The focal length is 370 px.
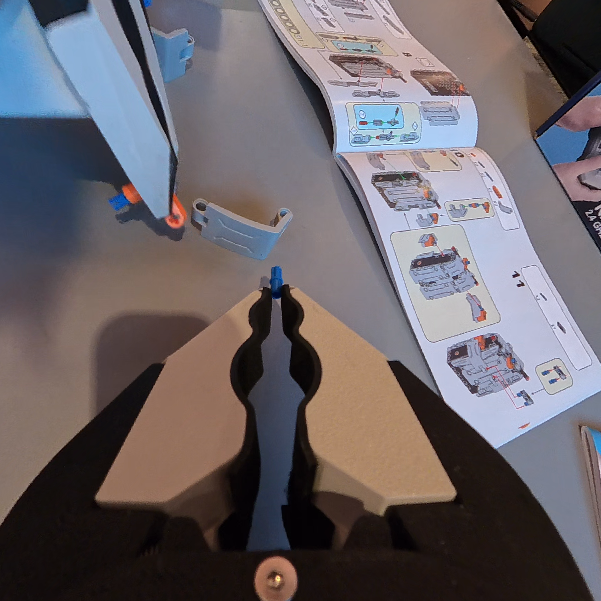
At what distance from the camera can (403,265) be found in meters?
0.212

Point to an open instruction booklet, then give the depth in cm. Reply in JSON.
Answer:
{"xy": [437, 188], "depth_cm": 24.2}

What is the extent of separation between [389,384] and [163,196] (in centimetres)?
11.1

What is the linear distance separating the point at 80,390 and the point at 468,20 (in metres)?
0.446

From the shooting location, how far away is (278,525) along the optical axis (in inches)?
5.48

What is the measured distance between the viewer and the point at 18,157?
162 mm

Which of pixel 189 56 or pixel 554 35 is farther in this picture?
pixel 554 35

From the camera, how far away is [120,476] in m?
0.064

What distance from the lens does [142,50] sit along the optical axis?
5.46 inches

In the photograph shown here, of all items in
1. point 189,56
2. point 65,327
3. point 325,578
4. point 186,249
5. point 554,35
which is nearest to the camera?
point 325,578

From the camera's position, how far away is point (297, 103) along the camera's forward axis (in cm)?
24.3

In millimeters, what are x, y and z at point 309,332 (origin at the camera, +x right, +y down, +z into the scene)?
(2, 10, 107)

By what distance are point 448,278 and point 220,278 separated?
0.134m

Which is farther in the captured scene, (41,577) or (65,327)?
(65,327)

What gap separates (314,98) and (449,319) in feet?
0.541

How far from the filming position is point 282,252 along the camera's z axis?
0.633 ft

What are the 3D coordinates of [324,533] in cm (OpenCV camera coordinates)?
(0.9, 9.4, 14.3)

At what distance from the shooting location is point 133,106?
0.396ft
